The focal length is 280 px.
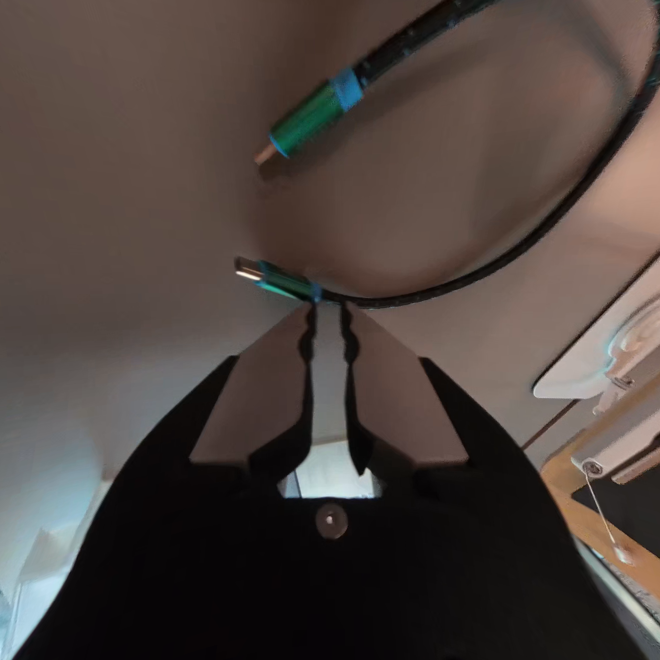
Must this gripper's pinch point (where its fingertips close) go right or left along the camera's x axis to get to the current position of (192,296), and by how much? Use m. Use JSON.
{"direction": "left", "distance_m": 0.067}

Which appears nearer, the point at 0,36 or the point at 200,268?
the point at 0,36

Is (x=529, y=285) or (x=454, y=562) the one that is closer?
(x=454, y=562)

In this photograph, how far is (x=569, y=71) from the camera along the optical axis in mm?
128

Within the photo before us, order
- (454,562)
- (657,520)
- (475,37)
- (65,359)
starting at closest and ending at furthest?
(454,562) < (475,37) < (65,359) < (657,520)

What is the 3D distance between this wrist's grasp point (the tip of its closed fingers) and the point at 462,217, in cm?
9.1

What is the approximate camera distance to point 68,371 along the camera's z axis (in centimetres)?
13.9

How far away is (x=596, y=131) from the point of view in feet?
0.49

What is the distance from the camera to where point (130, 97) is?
91mm

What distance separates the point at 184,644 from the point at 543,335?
0.31 meters

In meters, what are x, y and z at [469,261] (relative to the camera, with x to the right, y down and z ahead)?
(0.089, -0.044, 0.177)

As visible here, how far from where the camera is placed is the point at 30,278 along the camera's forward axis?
11.2cm

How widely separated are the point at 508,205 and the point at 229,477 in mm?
192

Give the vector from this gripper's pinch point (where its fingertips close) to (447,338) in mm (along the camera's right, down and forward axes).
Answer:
(92, 20, 63)

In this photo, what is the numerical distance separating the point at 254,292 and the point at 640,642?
92.7 centimetres

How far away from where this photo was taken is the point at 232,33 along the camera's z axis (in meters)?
0.09

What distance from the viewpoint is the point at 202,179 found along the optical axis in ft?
0.36

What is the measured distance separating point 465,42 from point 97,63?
0.13m

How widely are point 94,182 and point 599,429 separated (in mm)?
353

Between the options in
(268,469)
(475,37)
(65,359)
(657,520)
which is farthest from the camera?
(657,520)

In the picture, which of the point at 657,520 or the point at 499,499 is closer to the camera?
the point at 499,499

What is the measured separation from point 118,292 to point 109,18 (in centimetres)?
9.2

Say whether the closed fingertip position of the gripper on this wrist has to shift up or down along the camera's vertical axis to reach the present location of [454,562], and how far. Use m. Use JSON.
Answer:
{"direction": "down", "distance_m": 0.051}

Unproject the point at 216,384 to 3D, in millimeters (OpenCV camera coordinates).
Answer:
(-34, 17, 84)

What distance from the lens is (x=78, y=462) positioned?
0.17m

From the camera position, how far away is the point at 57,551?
15.6 cm

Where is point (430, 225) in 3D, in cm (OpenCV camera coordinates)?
(5.6, -5.8, 15.4)
